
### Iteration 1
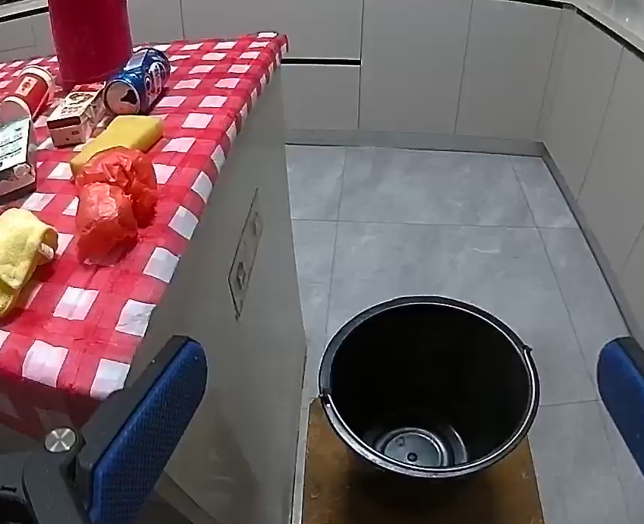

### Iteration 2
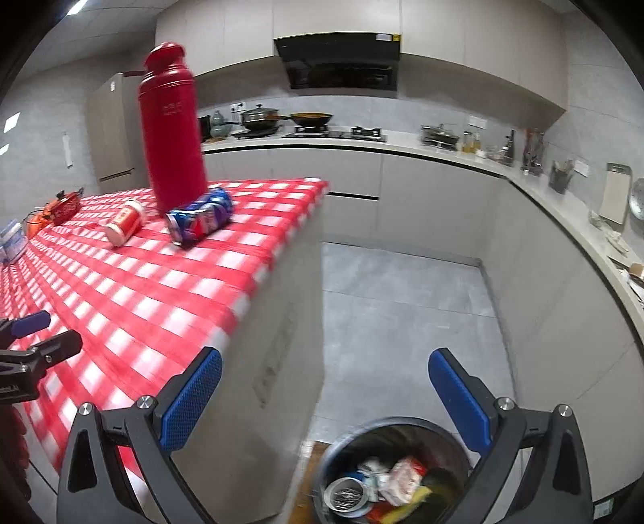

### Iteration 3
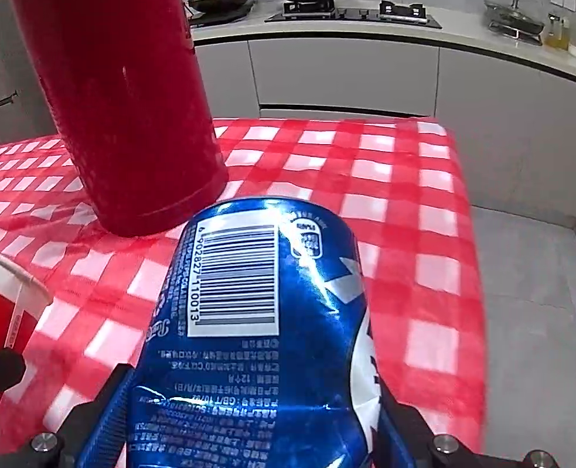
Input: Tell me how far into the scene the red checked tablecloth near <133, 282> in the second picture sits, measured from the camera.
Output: Around 271 mm.
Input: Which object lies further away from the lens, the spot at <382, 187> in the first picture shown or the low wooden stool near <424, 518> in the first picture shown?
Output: The spot at <382, 187> in the first picture shown.
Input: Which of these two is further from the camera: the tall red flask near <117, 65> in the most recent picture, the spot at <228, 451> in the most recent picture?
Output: The tall red flask near <117, 65> in the most recent picture.
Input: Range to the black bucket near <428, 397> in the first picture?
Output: Around 677 mm.
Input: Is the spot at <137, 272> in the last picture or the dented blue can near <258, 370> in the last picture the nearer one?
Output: The dented blue can near <258, 370> in the last picture.
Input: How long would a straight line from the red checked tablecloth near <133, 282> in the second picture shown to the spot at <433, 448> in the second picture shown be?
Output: Around 536 mm.
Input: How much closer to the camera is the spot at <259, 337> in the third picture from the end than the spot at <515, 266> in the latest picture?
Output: 579 mm.
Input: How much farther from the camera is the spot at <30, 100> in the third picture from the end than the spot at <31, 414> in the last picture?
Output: 360 mm.
